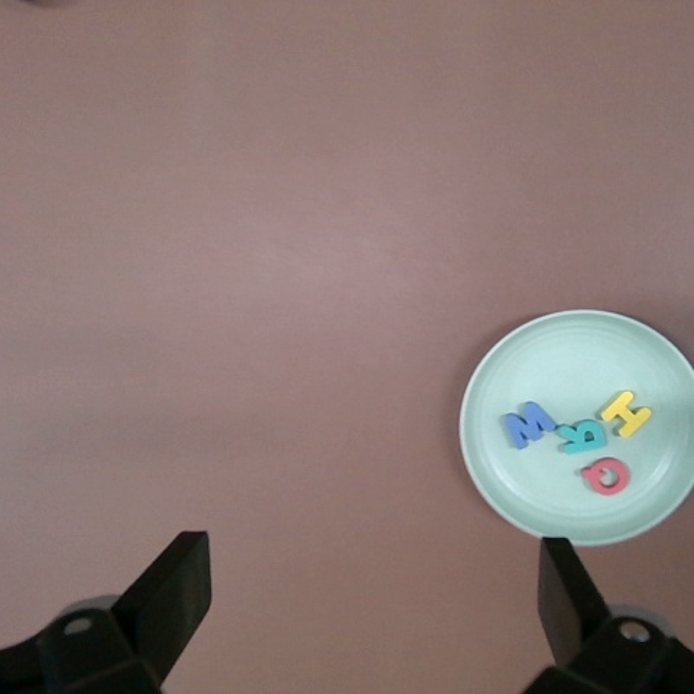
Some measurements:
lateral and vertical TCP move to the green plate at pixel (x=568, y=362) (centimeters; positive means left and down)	-15, -3
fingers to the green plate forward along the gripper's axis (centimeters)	32
